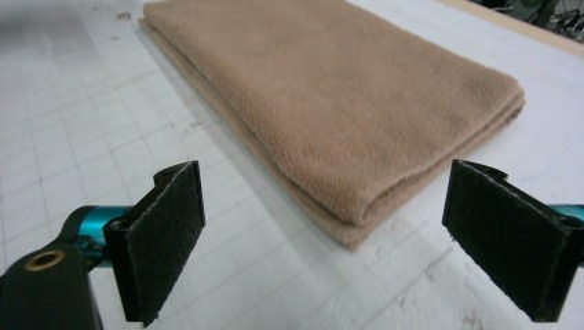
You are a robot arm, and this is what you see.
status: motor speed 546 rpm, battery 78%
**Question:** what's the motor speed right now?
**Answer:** 546 rpm

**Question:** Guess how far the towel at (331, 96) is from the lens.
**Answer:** 22.5 centimeters

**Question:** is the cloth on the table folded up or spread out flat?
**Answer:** it's folded up into a neat stack of layers.

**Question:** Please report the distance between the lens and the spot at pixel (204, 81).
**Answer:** 26.3 centimeters

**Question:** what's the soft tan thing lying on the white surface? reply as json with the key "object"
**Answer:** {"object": "towel"}

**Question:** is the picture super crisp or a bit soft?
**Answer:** it's a bit soft and grainy, but everything up close is still easy to make out.

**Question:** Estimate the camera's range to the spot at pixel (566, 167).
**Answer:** 20.3 centimeters

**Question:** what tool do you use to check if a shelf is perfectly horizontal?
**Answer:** a spirit level

